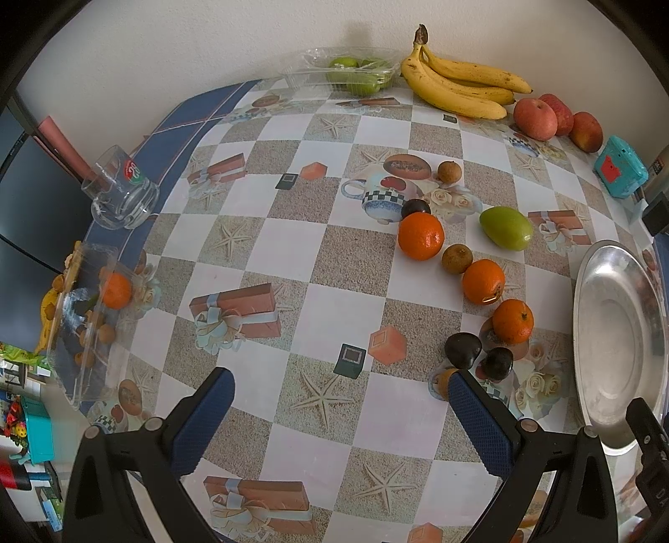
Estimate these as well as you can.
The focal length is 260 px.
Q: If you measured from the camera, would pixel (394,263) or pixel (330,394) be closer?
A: pixel (330,394)
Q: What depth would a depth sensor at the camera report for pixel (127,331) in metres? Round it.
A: 0.23 metres
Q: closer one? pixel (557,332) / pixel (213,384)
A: pixel (213,384)
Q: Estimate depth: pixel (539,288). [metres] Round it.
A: 0.19 metres
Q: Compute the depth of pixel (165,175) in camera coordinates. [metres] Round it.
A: 0.32 metres
